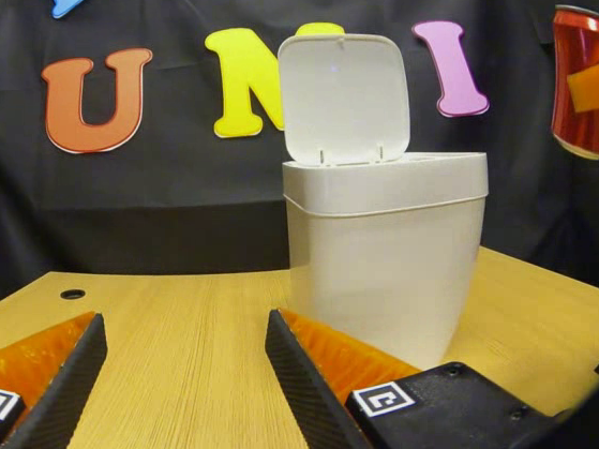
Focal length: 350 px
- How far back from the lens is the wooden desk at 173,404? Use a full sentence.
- Along the camera's viewing axis, the wooden desk at 173,404 is 29.4 centimeters out.
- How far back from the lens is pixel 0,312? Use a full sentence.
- Along the camera's viewing axis, pixel 0,312 is 39.2 centimeters out.
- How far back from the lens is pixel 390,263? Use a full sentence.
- Along the camera's viewing axis, pixel 390,263 is 28.4 centimeters out.
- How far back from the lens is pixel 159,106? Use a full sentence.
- Along the camera's viewing axis, pixel 159,106 is 67.6 centimeters out.
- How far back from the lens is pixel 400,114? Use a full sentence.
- Along the camera's viewing axis, pixel 400,114 is 43.5 centimeters out.
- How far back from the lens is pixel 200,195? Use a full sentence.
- Along the camera's viewing axis, pixel 200,195 is 70.9 centimeters out.
